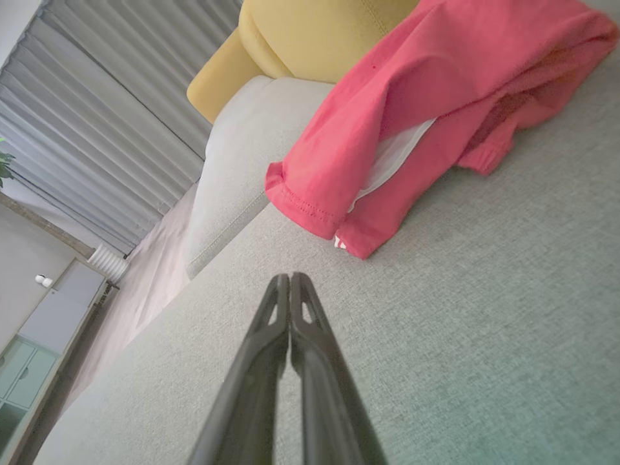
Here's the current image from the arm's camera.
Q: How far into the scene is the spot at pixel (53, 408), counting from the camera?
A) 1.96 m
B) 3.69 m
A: A)
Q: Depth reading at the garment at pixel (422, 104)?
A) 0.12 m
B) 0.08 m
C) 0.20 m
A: C)
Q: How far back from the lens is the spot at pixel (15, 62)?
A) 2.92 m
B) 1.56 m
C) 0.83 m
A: A)
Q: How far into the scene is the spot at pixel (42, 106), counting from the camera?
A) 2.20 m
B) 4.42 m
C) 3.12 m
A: C)
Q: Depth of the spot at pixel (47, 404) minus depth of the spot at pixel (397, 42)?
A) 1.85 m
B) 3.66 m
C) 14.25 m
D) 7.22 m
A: A)
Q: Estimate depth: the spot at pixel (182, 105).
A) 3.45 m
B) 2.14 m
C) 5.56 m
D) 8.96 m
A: A)
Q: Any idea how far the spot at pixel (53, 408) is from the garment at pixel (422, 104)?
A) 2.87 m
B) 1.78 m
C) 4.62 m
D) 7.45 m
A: A)
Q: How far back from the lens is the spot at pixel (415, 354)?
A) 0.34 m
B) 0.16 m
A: B)
